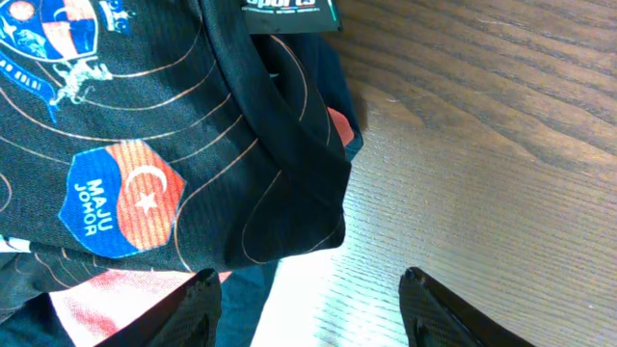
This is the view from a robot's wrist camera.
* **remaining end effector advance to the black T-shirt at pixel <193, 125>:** 3 centimeters
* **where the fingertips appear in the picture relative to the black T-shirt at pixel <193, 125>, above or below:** below
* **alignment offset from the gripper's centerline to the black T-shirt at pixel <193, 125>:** left 4 centimeters; up 4 centimeters
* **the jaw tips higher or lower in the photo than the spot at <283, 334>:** higher
